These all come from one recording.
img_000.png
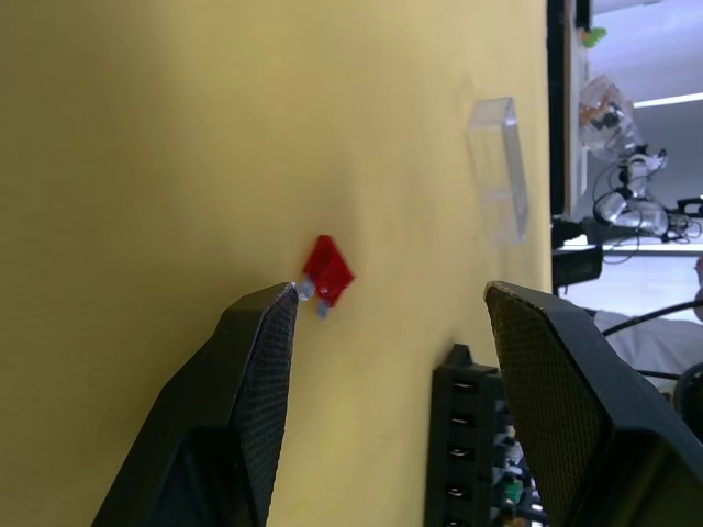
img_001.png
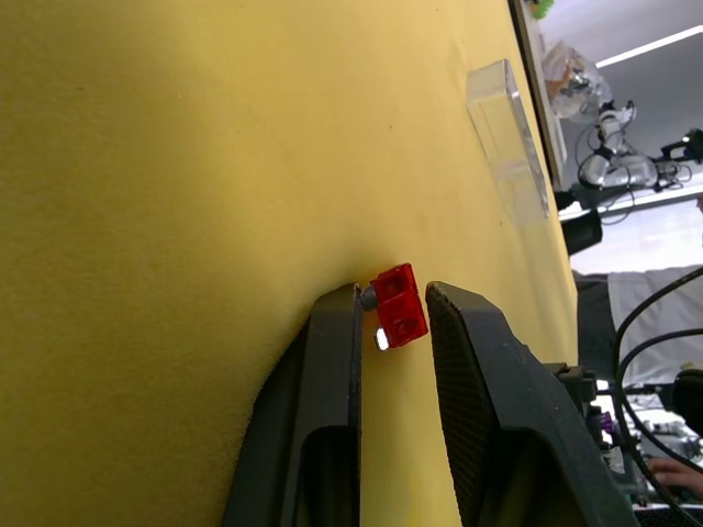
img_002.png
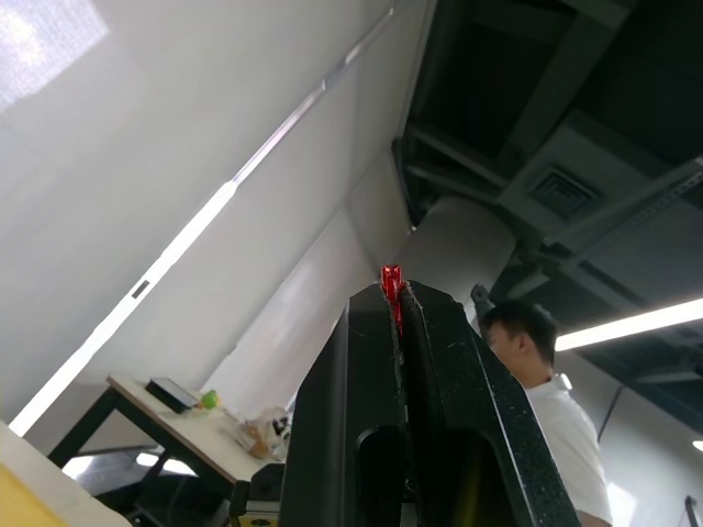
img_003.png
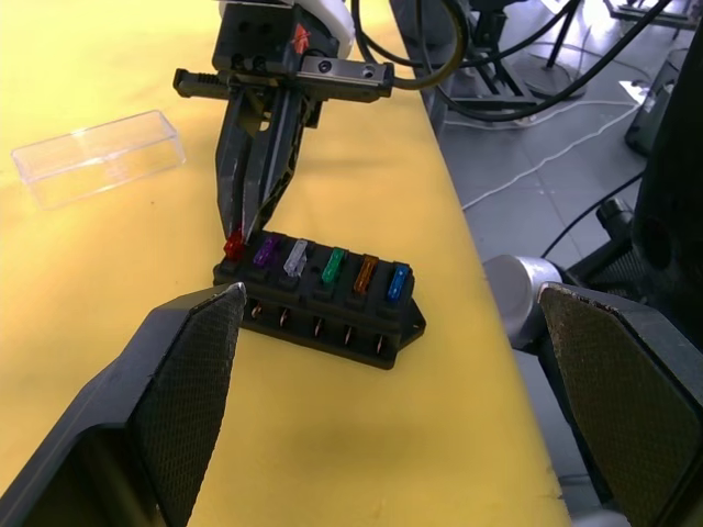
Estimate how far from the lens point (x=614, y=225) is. 21.5 inches
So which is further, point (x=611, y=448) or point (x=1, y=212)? point (x=1, y=212)
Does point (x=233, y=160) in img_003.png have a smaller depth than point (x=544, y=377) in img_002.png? yes
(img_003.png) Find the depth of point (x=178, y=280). 9.3 inches
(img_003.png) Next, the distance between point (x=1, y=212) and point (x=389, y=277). 9.6 inches
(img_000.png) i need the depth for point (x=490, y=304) 3.8 inches
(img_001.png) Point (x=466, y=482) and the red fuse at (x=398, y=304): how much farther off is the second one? 1.2 inches
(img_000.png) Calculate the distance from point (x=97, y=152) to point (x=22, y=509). 2.3 inches
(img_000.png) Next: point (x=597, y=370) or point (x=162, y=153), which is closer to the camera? point (x=597, y=370)
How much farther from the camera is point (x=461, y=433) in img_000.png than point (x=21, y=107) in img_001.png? 5.9 inches
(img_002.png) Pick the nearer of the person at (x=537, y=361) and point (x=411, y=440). point (x=411, y=440)
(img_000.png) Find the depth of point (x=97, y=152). 2.9 inches
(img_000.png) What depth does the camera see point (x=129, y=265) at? 3.1 inches
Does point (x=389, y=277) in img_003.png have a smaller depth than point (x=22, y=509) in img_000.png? no
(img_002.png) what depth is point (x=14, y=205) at 34.8 inches
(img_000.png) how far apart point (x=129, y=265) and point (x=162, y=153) 0.9 inches
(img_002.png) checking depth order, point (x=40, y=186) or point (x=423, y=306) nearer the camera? point (x=423, y=306)
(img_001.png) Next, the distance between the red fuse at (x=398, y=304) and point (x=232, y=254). 1.6 inches
